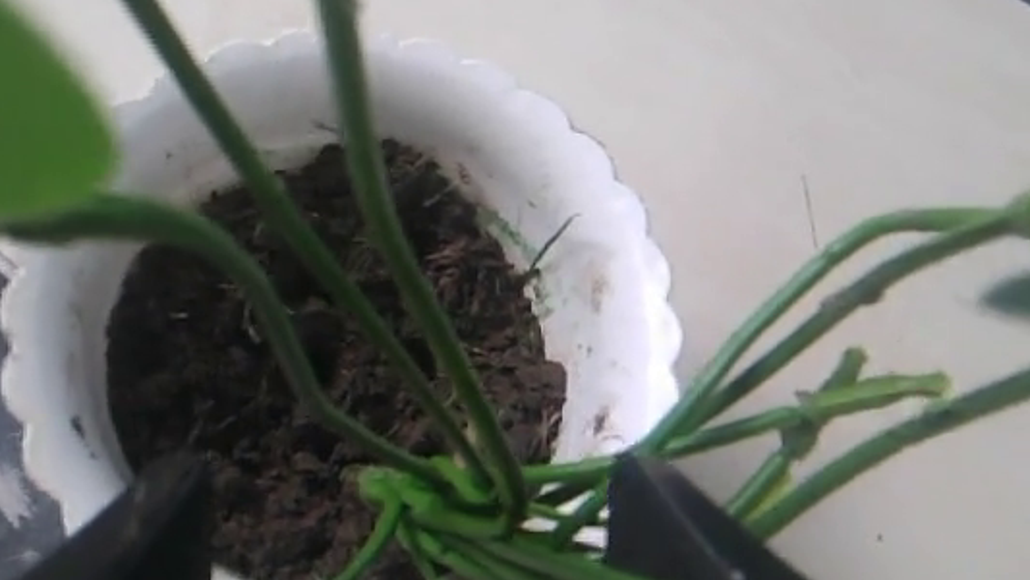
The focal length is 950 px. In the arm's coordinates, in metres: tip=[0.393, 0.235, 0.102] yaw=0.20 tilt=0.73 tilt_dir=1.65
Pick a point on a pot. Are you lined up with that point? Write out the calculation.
Pot: at (501, 140)
Spot straight below the gripper: (372, 556)
Gap right in the image ≈ 0.025 m
Gap up in the image ≈ 0.088 m
Image right, in the arm's axes = (cos(yaw), sin(yaw)) = (cos(0.20), sin(0.20)) = (0.980, 0.199)
Image up, in the arm's axes = (-sin(yaw), cos(yaw)) = (-0.199, 0.980)
Move = gap right × image right + gap up × image up = 0.025 × (0.980, 0.199) + 0.088 × (-0.199, 0.980) = (0.007, 0.091) m
New position = tip + move = (0.393, 0.235) + (0.007, 0.091) = (0.400, 0.326) m
Length of the move = √(0.007² + 0.091²) = 0.091 m
Lined up (within 0.02 m)? 0.091 ≥ 0.02, so no
